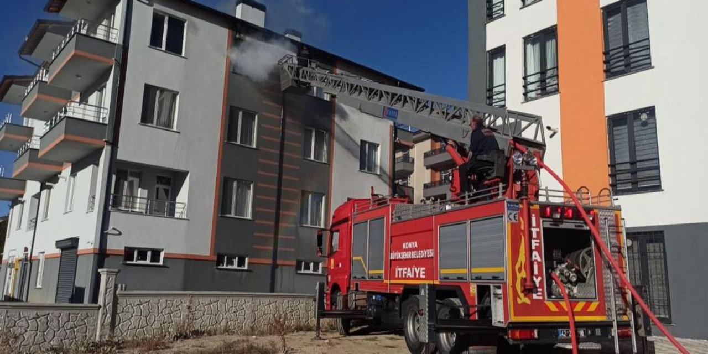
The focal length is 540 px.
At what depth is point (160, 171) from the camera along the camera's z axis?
768 inches

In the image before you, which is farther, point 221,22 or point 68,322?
point 221,22

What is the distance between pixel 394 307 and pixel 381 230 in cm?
185

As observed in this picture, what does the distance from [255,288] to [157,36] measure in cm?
992

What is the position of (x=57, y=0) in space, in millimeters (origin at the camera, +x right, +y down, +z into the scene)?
(-11057, -6597, 20109)

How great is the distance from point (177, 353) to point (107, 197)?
8157mm

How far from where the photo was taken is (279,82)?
22.2m

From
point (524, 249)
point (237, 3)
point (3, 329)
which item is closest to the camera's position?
point (524, 249)

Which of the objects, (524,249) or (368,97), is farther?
(368,97)

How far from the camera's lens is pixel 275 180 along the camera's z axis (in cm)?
2172

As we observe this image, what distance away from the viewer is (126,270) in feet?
57.1

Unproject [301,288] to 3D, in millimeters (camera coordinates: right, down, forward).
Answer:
(-2110, 4500, 21750)

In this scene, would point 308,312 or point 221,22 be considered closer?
point 308,312

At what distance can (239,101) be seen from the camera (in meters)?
21.1

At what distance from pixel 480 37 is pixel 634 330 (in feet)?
43.6

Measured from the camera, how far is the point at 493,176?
1065 centimetres

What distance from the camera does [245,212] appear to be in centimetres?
2080

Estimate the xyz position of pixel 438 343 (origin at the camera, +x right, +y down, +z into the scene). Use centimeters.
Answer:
(154, 304, 984)

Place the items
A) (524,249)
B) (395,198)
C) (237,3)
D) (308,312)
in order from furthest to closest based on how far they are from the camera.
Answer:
1. (237,3)
2. (308,312)
3. (395,198)
4. (524,249)

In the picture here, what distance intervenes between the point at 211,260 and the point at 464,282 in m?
12.1

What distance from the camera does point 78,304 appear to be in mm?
11953

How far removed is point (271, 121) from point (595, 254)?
15.1 m

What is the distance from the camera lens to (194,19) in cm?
2028
